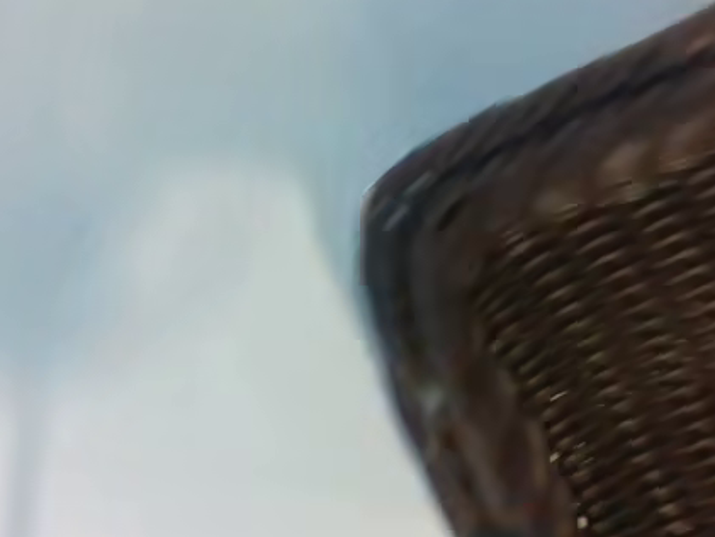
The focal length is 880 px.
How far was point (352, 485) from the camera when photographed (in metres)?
0.31

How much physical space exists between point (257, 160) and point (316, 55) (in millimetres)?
42

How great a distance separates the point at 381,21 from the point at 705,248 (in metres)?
0.14

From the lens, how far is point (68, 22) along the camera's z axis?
1.009 ft

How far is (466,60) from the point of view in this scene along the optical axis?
0.999 ft

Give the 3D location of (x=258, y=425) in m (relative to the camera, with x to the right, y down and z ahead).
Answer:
(-0.035, 0.055, 0.308)

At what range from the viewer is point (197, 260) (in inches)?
12.13

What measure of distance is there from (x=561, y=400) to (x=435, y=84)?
4.68 inches

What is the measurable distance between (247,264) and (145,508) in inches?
3.69

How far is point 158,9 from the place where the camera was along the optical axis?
12.06 inches

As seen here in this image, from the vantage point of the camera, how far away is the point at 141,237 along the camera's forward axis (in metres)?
0.31

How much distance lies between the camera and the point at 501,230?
0.988ft

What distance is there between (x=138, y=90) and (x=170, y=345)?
8.9 centimetres

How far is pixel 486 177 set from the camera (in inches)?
11.79

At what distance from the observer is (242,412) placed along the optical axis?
308 millimetres

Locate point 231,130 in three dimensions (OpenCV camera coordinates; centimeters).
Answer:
(-4.4, -4.8, 30.7)

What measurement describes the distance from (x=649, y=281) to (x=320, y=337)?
115 millimetres

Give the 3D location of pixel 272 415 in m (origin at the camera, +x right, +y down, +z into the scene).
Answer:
(-0.030, 0.052, 0.308)
